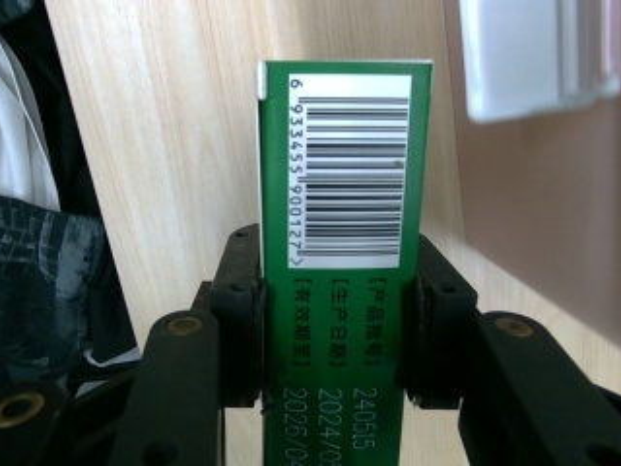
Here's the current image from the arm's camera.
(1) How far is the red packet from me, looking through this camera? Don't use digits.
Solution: no red packet visible
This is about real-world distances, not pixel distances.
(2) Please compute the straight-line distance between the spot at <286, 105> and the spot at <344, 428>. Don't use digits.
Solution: seven centimetres
